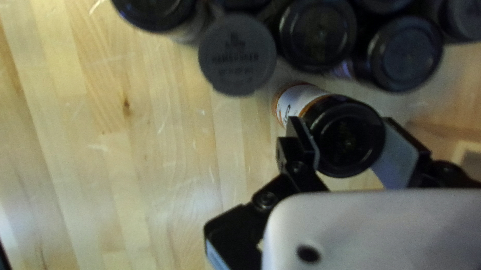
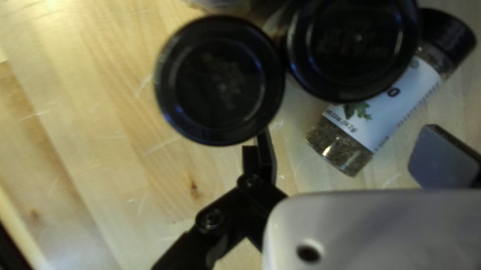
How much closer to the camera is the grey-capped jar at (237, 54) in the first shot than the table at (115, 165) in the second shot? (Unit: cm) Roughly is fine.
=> 8 cm.
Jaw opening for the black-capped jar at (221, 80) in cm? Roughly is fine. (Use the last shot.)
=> 4 cm.
